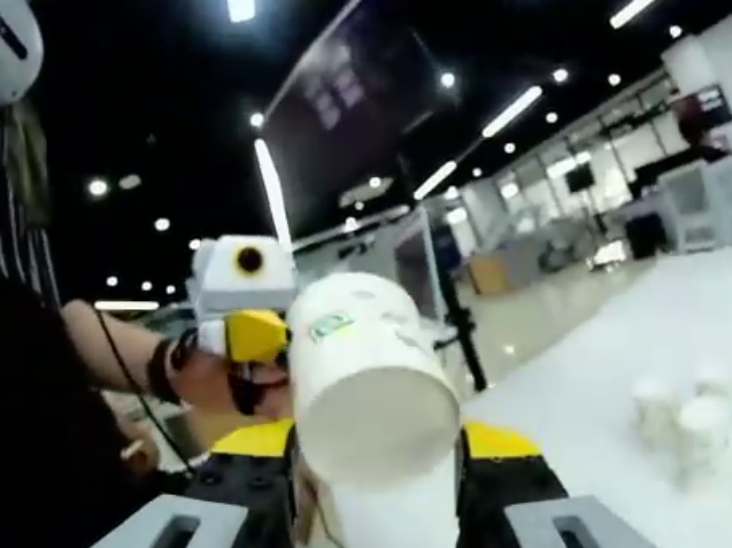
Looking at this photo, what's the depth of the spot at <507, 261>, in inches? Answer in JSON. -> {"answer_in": 196.8}
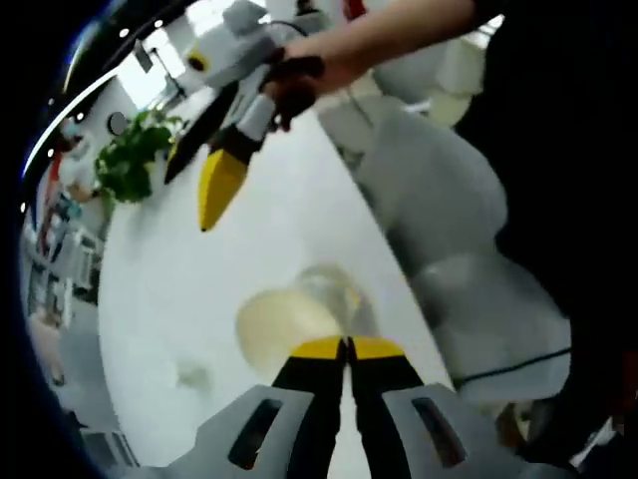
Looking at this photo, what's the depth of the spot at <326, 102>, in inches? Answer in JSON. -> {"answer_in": 44.3}
